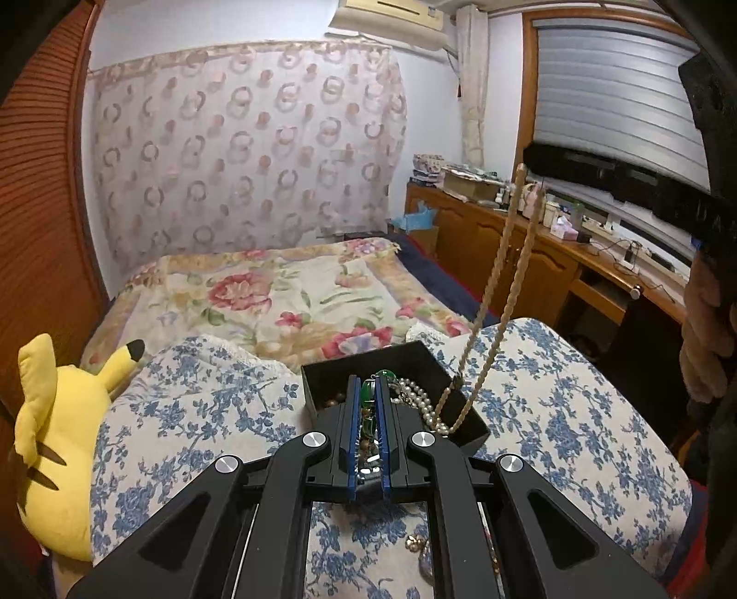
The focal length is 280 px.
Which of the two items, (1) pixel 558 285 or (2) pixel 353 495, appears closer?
(2) pixel 353 495

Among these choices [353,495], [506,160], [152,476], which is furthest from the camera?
[506,160]

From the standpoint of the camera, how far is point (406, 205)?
222.9cm

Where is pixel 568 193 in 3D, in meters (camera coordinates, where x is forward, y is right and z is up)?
(1.348, 1.268, 0.757)

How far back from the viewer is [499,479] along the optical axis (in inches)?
2.39

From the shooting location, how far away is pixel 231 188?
1627mm

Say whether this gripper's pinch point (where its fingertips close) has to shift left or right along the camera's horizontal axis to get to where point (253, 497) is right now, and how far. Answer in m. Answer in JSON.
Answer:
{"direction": "left", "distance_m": 0.032}

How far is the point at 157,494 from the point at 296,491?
24.1 centimetres

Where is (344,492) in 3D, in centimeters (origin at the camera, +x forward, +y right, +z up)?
(6.7, -0.7, -4.9)

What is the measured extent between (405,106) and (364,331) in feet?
6.19

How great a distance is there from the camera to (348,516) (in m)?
0.19

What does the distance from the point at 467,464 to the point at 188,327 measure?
930 mm

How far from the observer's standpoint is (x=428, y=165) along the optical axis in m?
1.97

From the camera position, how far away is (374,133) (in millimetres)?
1784

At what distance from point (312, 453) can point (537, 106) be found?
225.9 cm

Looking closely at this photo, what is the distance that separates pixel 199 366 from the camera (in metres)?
0.56

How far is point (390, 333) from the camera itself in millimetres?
825

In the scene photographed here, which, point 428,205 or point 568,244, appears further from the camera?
point 428,205

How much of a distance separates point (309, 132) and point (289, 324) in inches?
59.41

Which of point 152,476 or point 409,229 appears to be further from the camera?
point 409,229

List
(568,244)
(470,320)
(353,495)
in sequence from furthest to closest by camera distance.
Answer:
(568,244)
(470,320)
(353,495)

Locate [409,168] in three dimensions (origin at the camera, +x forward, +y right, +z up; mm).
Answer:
(2095, 335, 1181)

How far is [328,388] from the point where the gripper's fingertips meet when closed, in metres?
0.15

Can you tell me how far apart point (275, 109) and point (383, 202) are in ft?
3.59

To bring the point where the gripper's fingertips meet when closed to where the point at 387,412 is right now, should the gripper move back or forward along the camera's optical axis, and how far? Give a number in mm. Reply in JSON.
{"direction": "back", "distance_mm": 38}

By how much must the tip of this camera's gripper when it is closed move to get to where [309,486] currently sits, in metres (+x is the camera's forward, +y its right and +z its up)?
(-0.065, -0.016, -0.012)

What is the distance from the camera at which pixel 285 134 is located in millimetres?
1587
